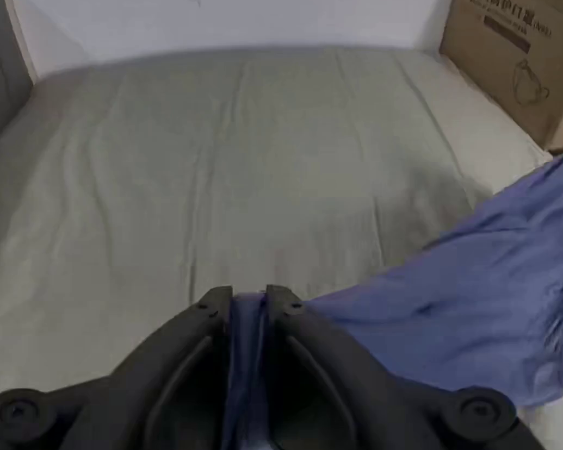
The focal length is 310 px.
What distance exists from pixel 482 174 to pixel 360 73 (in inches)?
17.41

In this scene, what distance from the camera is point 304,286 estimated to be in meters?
0.417

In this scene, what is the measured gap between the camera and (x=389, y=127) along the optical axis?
639 millimetres

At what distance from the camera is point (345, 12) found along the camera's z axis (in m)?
0.827

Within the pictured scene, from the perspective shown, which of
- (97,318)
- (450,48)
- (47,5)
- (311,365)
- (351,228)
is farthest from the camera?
(450,48)

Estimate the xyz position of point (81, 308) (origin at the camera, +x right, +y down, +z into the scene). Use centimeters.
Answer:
(-26.7, 12.8, 36.1)

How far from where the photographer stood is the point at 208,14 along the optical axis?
74.8 centimetres

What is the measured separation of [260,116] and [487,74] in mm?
803

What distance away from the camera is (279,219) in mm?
477

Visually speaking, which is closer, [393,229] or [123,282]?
[123,282]

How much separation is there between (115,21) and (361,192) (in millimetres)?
847

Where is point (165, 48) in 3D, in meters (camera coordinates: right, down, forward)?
(-0.359, -0.545, 0.804)

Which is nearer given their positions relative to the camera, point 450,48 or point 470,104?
point 470,104

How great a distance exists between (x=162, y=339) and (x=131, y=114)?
0.673 metres

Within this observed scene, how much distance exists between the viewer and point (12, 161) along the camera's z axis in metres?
0.501

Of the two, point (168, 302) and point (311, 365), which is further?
point (168, 302)

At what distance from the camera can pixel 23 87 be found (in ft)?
2.125

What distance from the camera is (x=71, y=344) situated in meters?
0.330

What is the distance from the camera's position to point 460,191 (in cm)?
53.8

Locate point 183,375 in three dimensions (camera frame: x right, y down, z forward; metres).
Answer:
(-0.024, 0.040, 0.072)

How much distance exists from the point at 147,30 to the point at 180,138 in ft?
1.591

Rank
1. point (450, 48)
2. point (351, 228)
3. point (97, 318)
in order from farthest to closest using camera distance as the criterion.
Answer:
point (450, 48), point (351, 228), point (97, 318)

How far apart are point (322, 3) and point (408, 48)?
39.7cm
